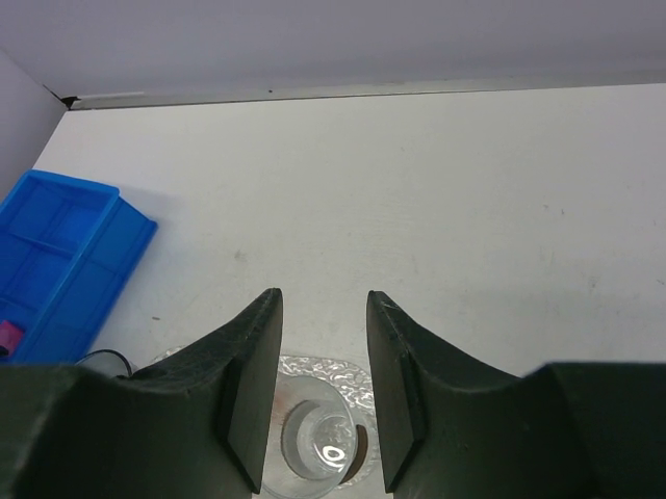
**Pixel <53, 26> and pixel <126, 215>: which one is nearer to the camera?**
Pixel <126, 215>.

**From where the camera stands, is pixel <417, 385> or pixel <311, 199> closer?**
Pixel <417, 385>.

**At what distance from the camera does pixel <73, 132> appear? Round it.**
About 74 cm.

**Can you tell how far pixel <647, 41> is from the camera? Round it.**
About 45 cm.

